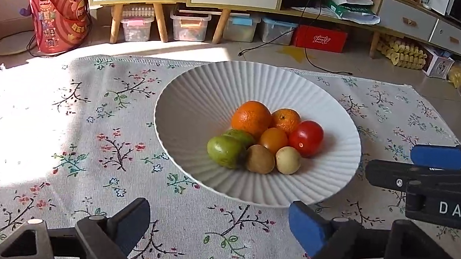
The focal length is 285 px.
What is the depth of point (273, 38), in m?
1.261
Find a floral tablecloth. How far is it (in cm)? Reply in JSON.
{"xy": [83, 144], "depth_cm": 27.1}
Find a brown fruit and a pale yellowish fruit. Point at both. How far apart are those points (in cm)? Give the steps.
Brown fruit: pixel (260, 160), depth: about 24.7 cm
Pale yellowish fruit: pixel (287, 160), depth: about 24.5 cm
Offset in the image plane: about 2.5 cm
Depth offset = 24.7 - 24.5 = 0.2 cm
Total distance = sqrt(offset in the image plane^2 + depth offset^2) = sqrt(2.5^2 + 0.2^2) = 2.5 cm
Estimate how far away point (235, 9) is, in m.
1.091
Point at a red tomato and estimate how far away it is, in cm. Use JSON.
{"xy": [305, 137], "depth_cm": 26.1}
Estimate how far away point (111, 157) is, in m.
0.266
